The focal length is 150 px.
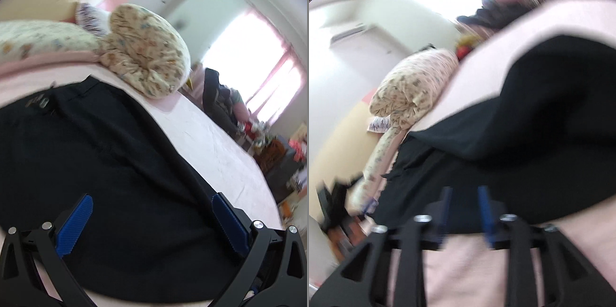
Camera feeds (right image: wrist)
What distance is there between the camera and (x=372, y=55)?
1.55 meters

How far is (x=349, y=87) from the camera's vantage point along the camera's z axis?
47.10 inches

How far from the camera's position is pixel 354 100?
123.1 cm

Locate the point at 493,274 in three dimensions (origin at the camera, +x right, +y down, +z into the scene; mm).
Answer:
(28, 114, 99)

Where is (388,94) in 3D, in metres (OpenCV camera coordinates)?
(-0.437, -0.343, 0.725)

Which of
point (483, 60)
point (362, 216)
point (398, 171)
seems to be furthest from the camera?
point (483, 60)

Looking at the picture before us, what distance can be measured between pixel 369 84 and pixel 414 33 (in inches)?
49.12

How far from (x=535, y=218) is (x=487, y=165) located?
0.326 ft

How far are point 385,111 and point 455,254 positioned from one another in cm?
98.5

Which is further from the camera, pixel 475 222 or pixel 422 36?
pixel 422 36

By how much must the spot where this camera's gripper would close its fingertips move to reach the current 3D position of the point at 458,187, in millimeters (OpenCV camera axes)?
(-10, 14, 82)

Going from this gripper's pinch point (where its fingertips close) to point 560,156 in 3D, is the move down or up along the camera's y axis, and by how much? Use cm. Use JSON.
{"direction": "up", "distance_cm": 3.4}

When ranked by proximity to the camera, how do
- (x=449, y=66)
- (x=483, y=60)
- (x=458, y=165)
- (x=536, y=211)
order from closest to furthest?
(x=536, y=211) → (x=458, y=165) → (x=483, y=60) → (x=449, y=66)

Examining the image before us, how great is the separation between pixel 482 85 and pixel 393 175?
1.416 feet

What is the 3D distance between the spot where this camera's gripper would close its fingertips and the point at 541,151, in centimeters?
9.0

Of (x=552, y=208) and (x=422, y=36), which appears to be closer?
(x=552, y=208)

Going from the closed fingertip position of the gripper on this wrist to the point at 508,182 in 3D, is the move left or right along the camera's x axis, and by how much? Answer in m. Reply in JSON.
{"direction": "right", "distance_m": 0.047}

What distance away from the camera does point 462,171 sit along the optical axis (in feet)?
0.74

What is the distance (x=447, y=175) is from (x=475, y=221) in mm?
114

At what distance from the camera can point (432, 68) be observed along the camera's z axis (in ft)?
2.44

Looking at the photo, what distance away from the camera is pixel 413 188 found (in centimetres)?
31.8

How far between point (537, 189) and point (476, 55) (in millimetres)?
962

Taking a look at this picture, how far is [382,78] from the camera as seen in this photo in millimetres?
1613

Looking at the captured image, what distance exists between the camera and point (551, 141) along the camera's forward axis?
0.13 metres

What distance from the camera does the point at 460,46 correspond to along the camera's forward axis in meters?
1.49

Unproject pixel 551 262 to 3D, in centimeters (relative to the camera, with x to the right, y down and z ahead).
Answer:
(4.3, 5.3, 4.6)

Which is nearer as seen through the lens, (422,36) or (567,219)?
(567,219)
